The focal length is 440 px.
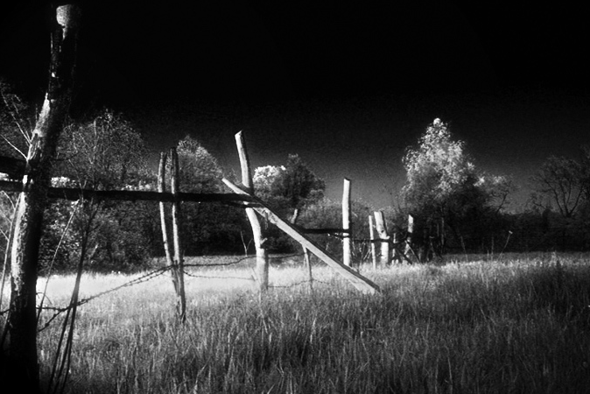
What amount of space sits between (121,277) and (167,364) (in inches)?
469

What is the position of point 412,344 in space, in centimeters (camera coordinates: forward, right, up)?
(435, 117, -146)

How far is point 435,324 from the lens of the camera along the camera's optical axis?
212 inches

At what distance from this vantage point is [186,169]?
39001 mm

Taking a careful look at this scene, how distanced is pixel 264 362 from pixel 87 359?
1620mm

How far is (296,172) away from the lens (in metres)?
64.8

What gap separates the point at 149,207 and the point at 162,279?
12.2 m

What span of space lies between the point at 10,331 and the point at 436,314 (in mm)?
5148

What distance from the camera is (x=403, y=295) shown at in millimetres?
7218

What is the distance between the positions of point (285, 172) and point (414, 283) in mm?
55813

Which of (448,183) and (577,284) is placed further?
(448,183)

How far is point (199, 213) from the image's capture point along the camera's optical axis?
36697 millimetres

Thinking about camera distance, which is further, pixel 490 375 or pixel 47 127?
pixel 490 375

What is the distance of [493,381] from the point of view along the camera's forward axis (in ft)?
11.3

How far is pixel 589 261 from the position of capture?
1436 centimetres

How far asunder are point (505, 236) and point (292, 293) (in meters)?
42.7

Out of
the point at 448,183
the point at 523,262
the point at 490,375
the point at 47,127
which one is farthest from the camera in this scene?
the point at 448,183

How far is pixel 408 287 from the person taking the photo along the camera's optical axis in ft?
27.3

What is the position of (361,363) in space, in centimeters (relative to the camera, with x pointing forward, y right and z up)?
(346, 53, -132)

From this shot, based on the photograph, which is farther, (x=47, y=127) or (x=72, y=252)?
(x=72, y=252)

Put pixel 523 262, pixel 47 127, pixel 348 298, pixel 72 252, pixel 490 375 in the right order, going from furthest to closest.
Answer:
pixel 72 252, pixel 523 262, pixel 348 298, pixel 490 375, pixel 47 127

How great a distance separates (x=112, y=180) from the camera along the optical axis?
314cm

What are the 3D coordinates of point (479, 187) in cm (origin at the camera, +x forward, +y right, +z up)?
(4399, 1854, 92)
